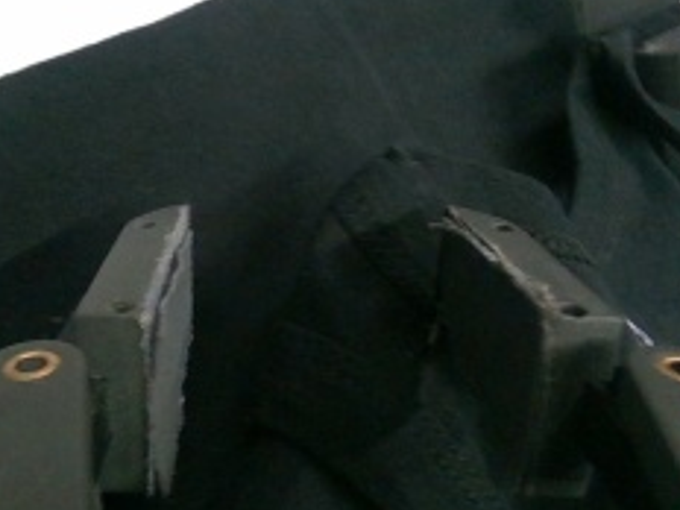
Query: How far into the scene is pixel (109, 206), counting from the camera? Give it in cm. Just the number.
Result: 12
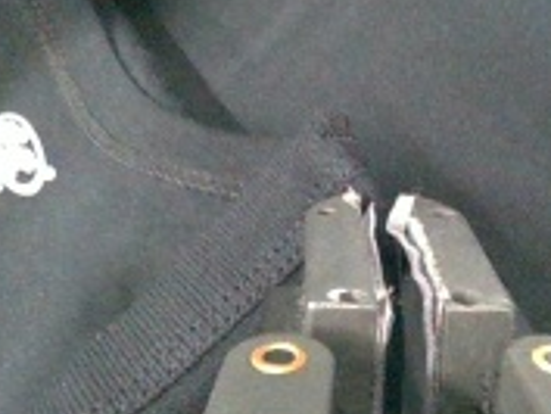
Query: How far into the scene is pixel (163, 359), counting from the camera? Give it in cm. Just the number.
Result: 11
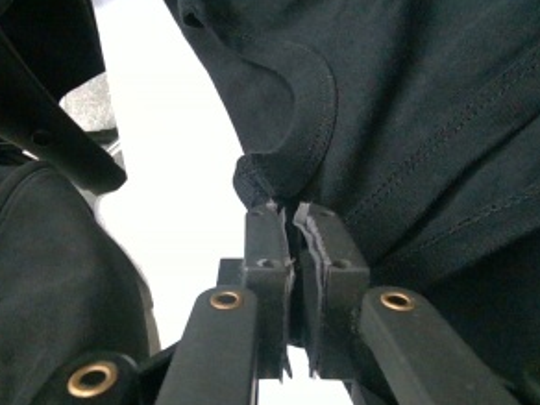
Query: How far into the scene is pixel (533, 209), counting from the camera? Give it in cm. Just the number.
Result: 9
